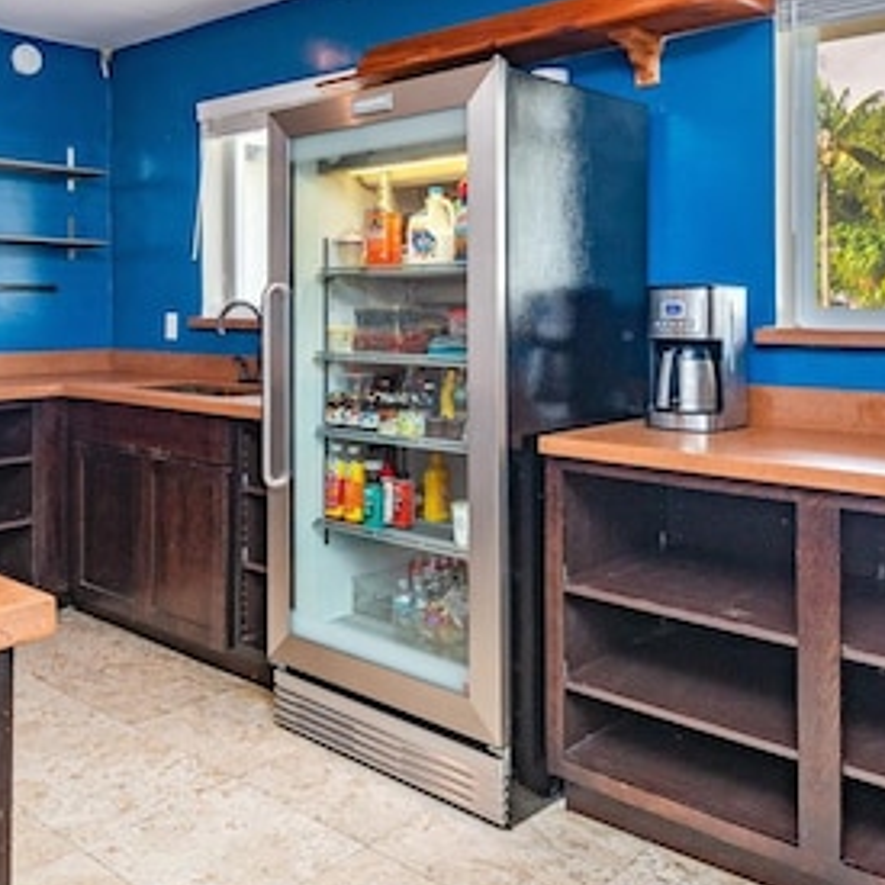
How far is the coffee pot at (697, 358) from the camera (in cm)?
264.8
